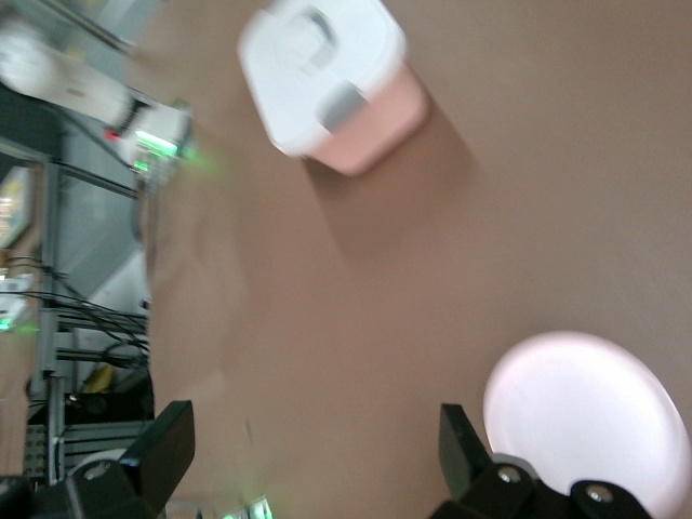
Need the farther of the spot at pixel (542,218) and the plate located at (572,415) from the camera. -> The spot at pixel (542,218)
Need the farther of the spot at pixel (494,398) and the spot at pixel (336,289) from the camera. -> The spot at pixel (336,289)
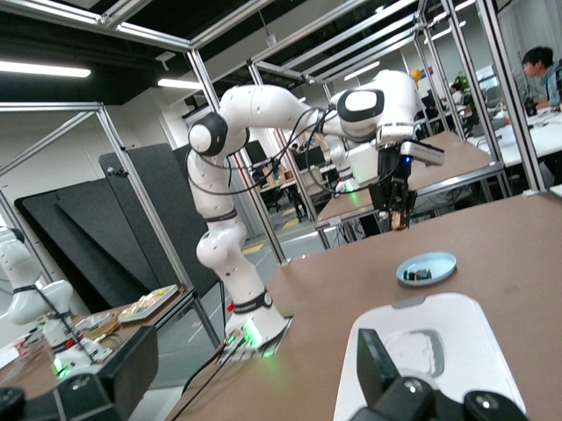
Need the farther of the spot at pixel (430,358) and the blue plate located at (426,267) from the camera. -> The blue plate located at (426,267)
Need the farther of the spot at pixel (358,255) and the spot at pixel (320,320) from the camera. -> The spot at pixel (358,255)
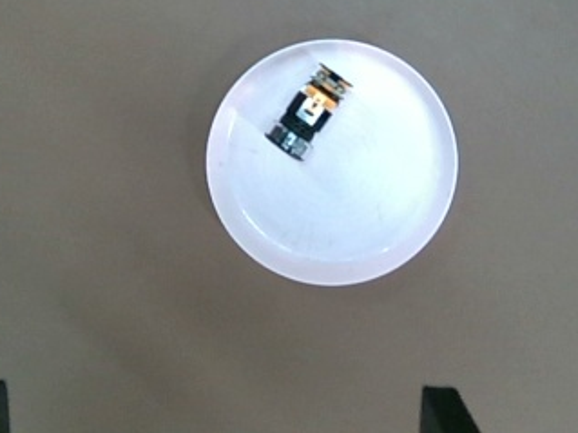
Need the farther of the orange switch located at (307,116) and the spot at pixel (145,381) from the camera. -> The spot at pixel (145,381)
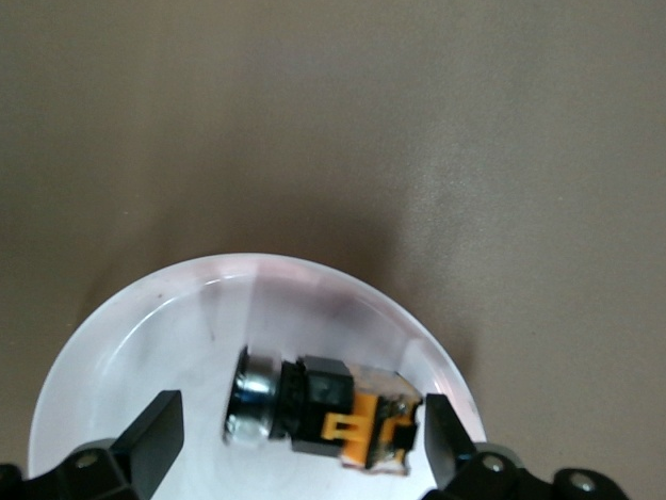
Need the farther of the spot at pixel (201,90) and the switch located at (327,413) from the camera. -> The spot at pixel (201,90)
